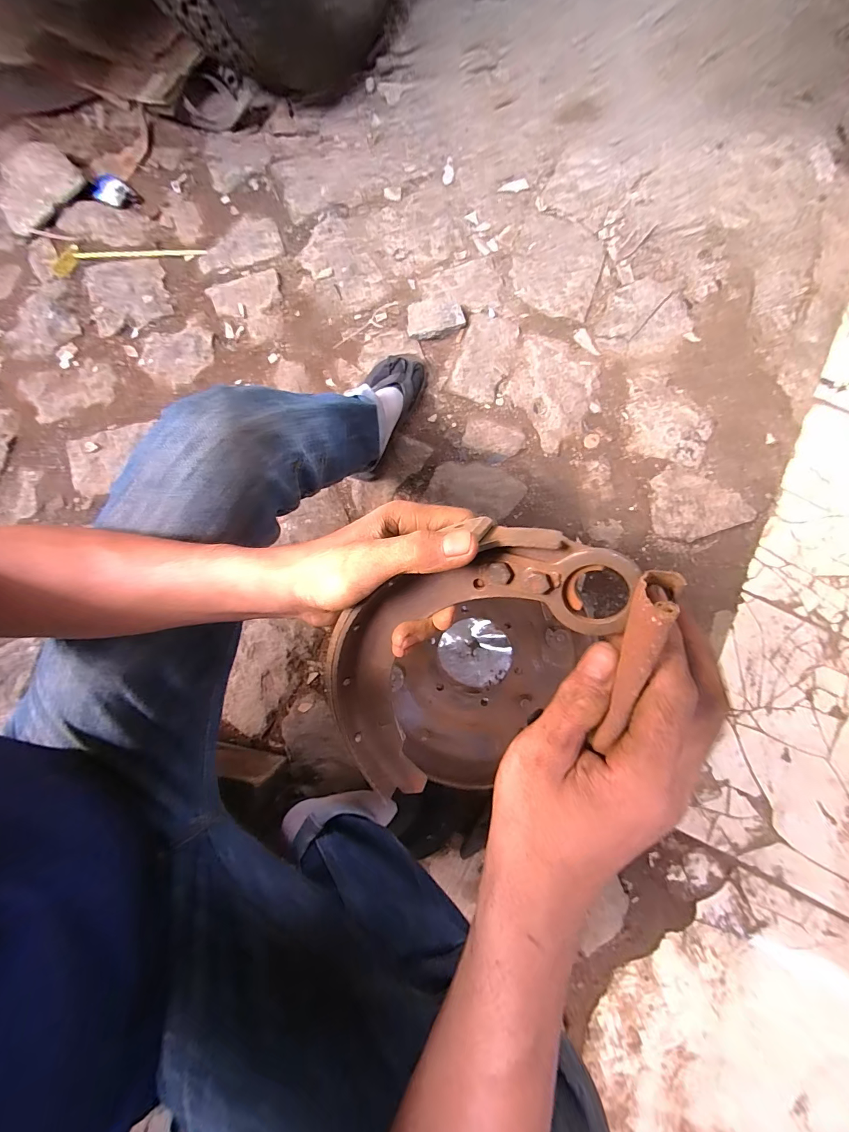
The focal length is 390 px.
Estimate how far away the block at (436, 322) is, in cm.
75.8
